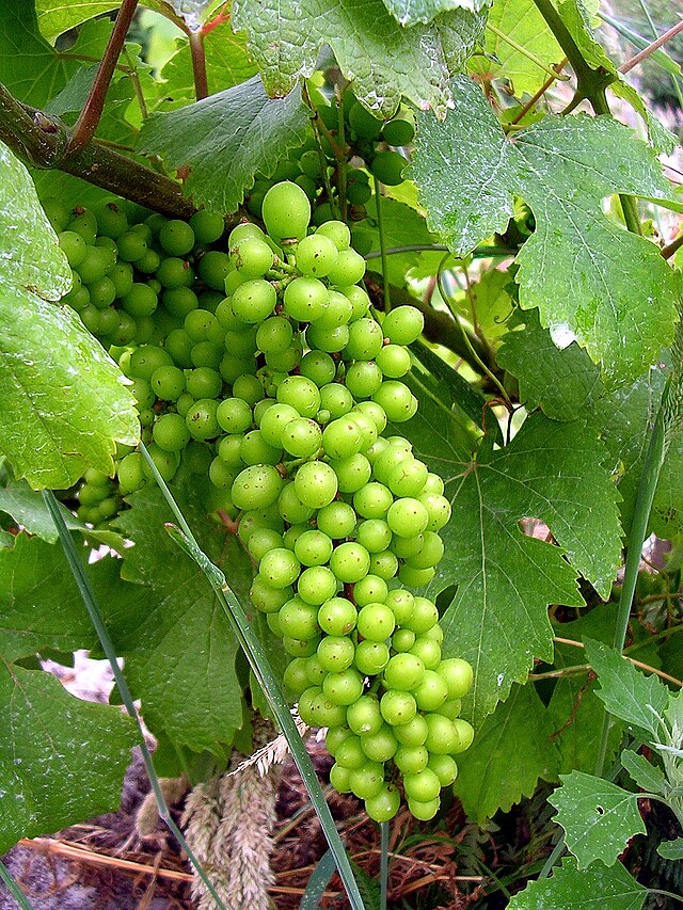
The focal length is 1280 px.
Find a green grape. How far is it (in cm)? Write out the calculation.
Position in the image: (286, 211)
Endpoints: (284, 181), (287, 238)
Apparent span = √((287 - 284)² + (238 - 181)²) = 57 px
True span ≈ 1.6 cm
Depth = focal length · true span / apparent span = 1280 · 1.6 / 57 = 35.9 cm
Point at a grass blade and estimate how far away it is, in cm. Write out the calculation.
Position in the image: (318, 882)
Endpoints: (305, 909), (331, 851)
Apparent span = √((331 - 305)² + (909 - 851)²) = 64 px
True span ≈ 2.1 cm
Depth = focal length · true span / apparent span = 1280 · 2.1 / 64 = 42.0 cm
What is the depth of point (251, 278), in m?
0.362
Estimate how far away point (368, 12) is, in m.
0.344
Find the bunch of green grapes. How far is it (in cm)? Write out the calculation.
Position in the image: (303, 472)
Endpoints: (196, 216), (435, 809)
Apparent span = √((435 - 196)² + (809 - 216)²) = 639 px
True span ≈ 18.2 cm
Depth = focal length · true span / apparent span = 1280 · 18.2 / 639 = 36.5 cm
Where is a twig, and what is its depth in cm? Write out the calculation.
Position in the image: (100, 859)
Endpoints: (21, 840), (192, 878)
Apparent span = √((192 - 21)² + (878 - 840)²) = 175 px
True span ≈ 7.5 cm
Depth = focal length · true span / apparent span = 1280 · 7.5 / 175 = 54.9 cm
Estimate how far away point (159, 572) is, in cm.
44.4
